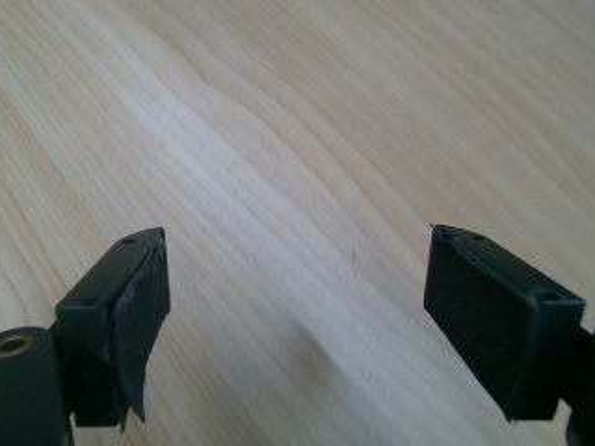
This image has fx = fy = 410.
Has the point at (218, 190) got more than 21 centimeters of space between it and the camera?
No
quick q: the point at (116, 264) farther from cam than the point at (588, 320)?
No
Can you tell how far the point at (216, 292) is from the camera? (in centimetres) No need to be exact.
Approximately 13 centimeters
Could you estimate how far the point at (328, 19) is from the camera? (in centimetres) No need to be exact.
Approximately 21 centimeters
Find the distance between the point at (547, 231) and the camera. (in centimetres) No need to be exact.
Approximately 19 centimeters
